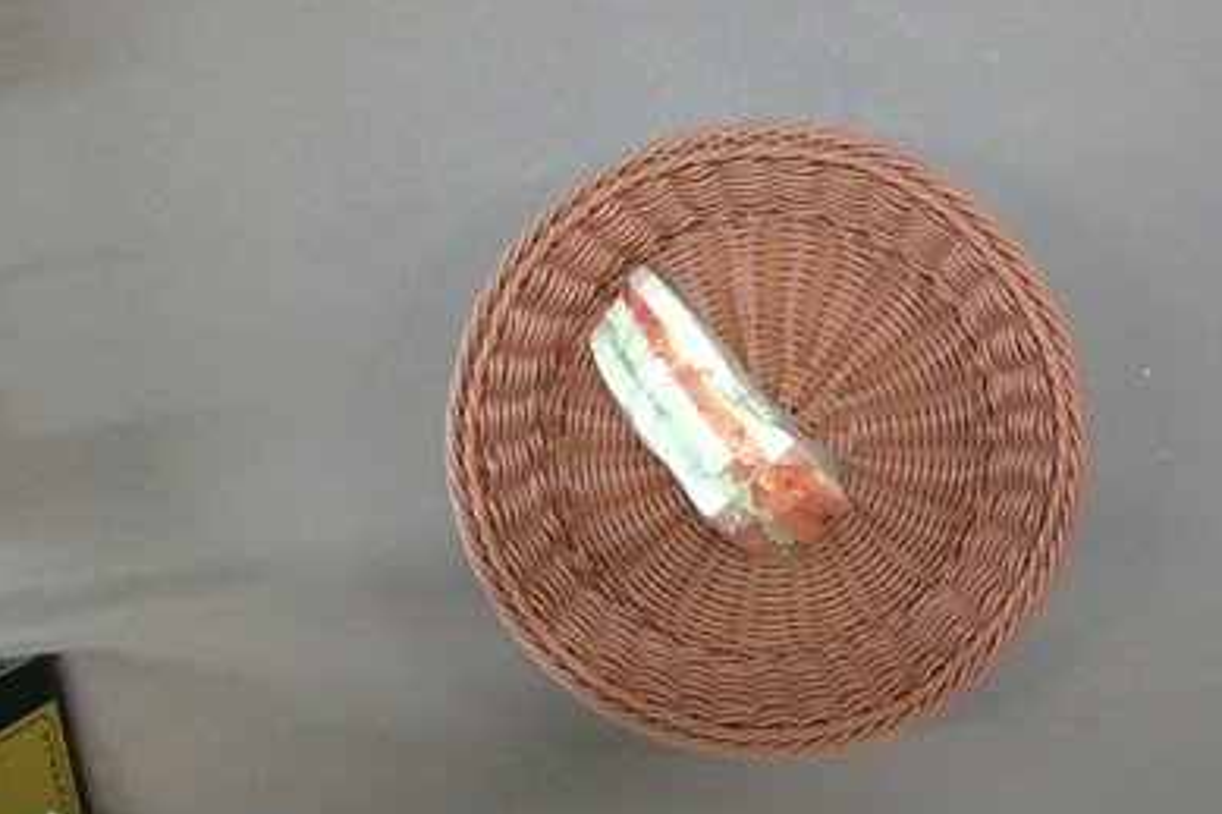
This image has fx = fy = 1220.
how wide would u say the basket near (868, 290) is
Answer: 0.291 m
If I'm looking through this camera, how far away is the basket near (868, 290)?
Answer: 0.594 m
